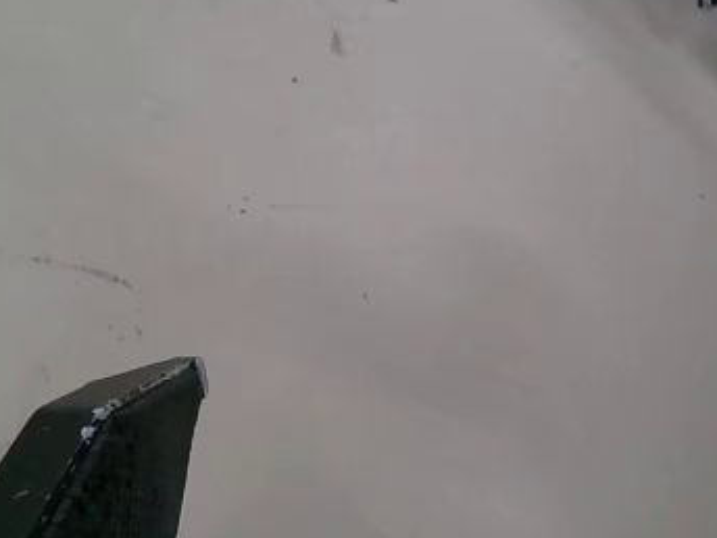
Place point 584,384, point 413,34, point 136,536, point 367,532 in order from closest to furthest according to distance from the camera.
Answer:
point 136,536 → point 367,532 → point 584,384 → point 413,34

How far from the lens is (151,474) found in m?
0.08

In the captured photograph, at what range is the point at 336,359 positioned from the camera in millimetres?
145

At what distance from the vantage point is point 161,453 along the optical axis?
0.09 meters

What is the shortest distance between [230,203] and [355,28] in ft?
0.20

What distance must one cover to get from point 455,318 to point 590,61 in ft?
0.33

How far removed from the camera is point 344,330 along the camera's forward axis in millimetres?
149

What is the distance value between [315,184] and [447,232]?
0.095 ft

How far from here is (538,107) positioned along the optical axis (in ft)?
0.67

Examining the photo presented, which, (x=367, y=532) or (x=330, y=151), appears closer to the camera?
(x=367, y=532)

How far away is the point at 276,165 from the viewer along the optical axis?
0.16 m

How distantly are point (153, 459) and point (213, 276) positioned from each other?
6.4 cm

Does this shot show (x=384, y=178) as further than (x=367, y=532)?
Yes

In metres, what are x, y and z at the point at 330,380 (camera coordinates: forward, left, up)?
(0.142, 0.005, -0.019)

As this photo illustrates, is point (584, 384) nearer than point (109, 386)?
No

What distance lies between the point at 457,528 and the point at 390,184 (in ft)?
0.23

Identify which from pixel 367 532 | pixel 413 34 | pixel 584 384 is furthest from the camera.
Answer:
pixel 413 34

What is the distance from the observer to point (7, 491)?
66 mm

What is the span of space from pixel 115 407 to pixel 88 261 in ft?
0.22

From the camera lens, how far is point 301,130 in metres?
0.17

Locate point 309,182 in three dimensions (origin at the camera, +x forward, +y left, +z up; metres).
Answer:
(0.164, 0.009, 0.017)

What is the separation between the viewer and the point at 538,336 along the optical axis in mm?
166

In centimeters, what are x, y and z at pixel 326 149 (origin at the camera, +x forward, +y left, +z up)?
(17.0, 0.6, 2.4)
